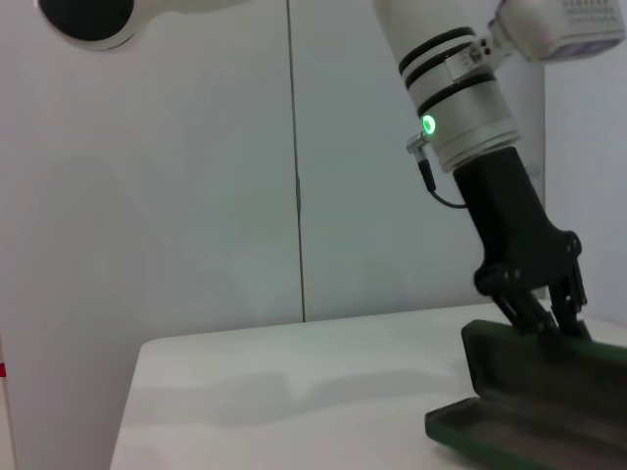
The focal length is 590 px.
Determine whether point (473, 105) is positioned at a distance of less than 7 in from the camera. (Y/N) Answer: N
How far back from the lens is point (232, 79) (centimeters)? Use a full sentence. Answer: Point (232, 79) appears at a camera distance of 80.4 cm.
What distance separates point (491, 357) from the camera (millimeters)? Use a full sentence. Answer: Looking through the camera, point (491, 357) is about 502 mm away.
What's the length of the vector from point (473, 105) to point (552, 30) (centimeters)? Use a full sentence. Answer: The straight-line distance between point (473, 105) and point (552, 30) is 7.2 cm.
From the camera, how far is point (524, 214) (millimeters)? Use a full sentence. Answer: The distance between the lens and point (524, 214) is 437 mm.
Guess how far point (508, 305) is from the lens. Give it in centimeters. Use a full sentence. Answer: Point (508, 305) sits 44.2 cm from the camera.
